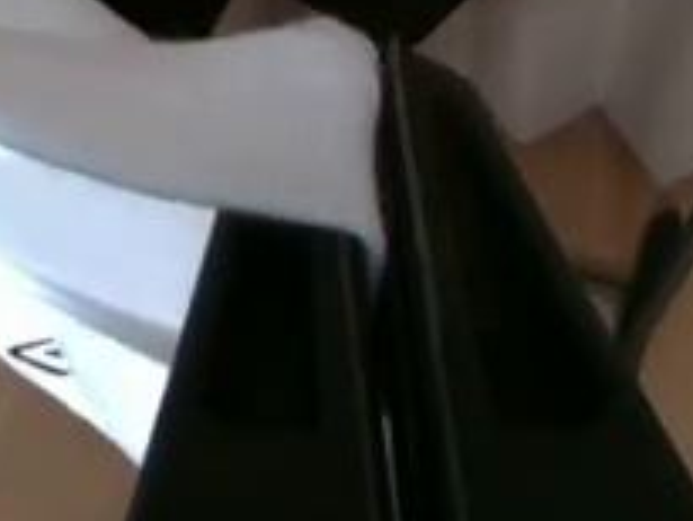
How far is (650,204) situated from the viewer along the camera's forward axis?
4.722 ft

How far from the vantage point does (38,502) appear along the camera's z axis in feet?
4.40

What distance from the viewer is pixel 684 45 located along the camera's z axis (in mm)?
1147

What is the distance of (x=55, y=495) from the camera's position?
4.416ft

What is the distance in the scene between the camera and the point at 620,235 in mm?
1428

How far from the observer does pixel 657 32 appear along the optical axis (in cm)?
118.4
